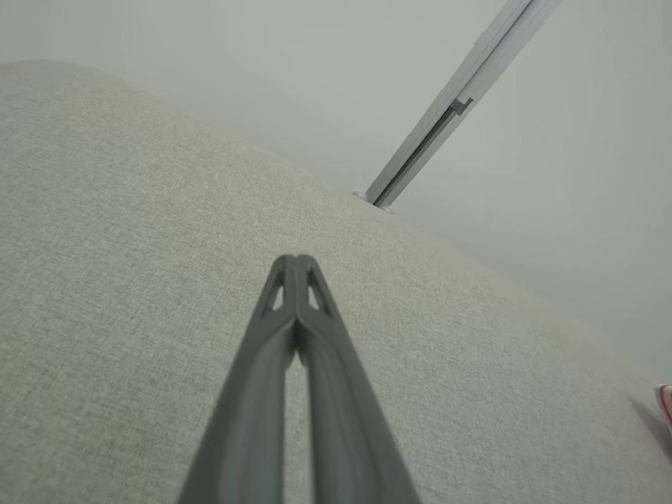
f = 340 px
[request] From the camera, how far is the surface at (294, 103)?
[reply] 659 mm.
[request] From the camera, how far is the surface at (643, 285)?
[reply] 846 mm.
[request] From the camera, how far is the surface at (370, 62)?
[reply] 608 mm.
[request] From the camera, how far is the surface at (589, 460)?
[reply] 299 mm.
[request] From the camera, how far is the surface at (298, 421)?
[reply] 187 mm.
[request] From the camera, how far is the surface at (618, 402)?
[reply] 399 mm.
